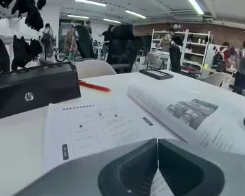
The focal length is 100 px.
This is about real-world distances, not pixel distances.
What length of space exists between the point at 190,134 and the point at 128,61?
3.444 ft

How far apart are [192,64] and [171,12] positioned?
2378mm

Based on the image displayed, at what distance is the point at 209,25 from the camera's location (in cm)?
249.8

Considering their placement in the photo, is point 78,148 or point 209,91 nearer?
point 78,148

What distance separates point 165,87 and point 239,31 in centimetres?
474.5

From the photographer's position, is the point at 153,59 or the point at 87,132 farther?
the point at 153,59

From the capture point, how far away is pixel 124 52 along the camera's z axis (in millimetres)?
1083

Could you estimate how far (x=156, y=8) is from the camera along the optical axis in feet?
10.349

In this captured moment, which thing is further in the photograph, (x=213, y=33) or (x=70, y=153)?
(x=213, y=33)

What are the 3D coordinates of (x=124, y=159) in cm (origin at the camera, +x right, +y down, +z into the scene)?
(0.0, 4.3, 6.9)

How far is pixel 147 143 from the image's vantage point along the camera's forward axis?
3.76 inches

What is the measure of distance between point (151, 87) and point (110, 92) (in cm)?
13.9

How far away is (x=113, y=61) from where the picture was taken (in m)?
1.208

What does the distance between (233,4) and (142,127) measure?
4120 mm

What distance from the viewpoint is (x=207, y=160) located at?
47mm

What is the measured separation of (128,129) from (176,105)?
0.297 ft

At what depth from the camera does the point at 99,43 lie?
4780 mm

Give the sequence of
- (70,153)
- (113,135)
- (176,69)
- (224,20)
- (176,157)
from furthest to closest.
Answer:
1. (224,20)
2. (176,69)
3. (113,135)
4. (70,153)
5. (176,157)

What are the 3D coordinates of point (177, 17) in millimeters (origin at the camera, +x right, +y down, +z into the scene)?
(2091, -3439, 3170)

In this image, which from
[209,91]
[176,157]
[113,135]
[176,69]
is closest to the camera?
[176,157]

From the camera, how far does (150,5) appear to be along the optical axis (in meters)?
3.047

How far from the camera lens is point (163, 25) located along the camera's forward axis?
3.864m

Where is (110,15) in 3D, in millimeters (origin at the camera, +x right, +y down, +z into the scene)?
(-880, -4103, 4478)
